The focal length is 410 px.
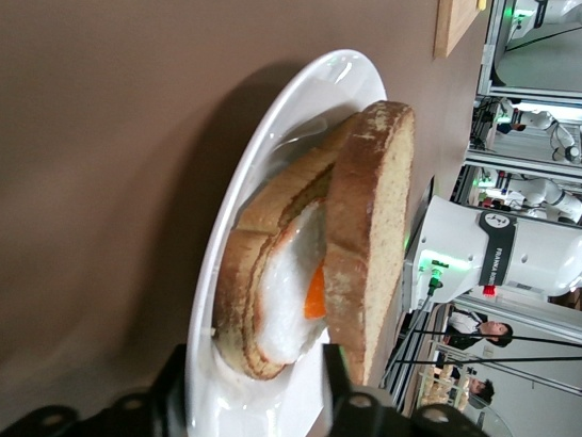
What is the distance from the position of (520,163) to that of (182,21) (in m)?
1.396

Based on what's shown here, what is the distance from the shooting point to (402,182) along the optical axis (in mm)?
220

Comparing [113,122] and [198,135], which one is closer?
[113,122]

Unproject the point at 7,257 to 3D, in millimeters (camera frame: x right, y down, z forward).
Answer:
(-72, 10, 103)

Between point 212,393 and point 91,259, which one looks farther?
point 212,393

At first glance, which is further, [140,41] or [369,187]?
[369,187]

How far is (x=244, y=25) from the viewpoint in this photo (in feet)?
0.549

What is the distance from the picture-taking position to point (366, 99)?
0.754ft

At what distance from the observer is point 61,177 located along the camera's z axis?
111 mm

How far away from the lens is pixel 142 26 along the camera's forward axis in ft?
0.404

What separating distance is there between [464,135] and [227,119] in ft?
3.622

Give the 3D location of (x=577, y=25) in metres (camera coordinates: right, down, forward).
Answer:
(1.441, -0.975, 2.062)

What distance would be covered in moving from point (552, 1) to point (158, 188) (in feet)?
8.464

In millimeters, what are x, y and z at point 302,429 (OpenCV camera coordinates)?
(7, 128, 252)

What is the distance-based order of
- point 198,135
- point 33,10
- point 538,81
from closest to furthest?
point 33,10 → point 198,135 → point 538,81

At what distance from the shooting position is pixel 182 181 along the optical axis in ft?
0.508

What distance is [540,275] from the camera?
628 millimetres

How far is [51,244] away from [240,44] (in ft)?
0.348

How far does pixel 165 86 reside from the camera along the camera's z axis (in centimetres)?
13.7

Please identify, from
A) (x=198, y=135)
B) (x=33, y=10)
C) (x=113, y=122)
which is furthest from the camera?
(x=198, y=135)

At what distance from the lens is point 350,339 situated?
19.4 cm

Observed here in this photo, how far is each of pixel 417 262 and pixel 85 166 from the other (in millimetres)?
628

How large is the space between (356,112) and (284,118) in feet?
0.263
